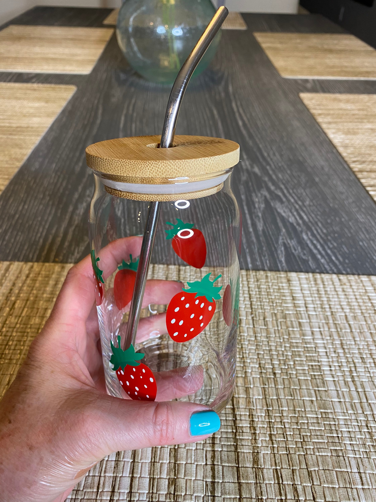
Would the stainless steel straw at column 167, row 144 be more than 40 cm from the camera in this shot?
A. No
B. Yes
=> A.
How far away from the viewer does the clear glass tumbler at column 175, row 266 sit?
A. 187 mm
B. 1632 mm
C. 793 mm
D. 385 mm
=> D.
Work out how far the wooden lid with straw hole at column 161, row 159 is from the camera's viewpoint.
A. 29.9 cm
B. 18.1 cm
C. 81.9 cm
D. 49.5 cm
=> A.
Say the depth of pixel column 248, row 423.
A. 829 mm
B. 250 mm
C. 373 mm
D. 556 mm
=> C.
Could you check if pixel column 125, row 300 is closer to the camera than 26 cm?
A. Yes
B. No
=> B.
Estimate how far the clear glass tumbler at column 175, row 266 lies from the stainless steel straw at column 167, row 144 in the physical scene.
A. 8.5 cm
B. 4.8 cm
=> A.
